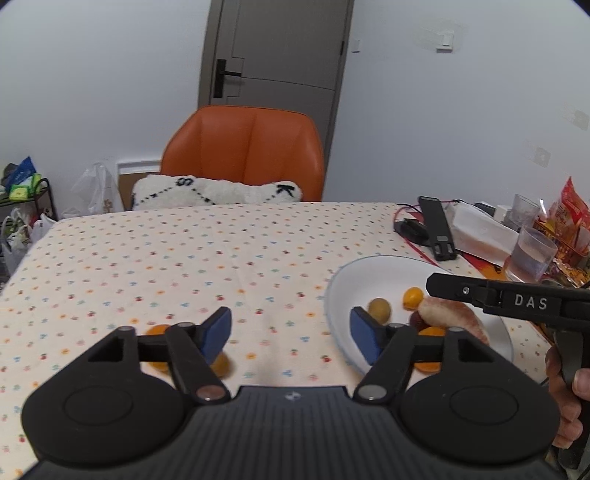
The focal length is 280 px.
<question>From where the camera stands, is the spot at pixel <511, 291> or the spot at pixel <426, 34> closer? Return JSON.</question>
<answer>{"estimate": "spot at pixel <511, 291>"}</answer>
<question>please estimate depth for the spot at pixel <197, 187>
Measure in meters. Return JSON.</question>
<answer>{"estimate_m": 0.687}</answer>
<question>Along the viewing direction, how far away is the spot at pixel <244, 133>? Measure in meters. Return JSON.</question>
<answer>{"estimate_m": 0.770}</answer>
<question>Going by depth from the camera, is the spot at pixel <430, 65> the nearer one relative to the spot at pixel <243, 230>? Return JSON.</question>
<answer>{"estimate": false}</answer>
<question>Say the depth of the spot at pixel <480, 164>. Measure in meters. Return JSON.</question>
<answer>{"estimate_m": 0.806}</answer>
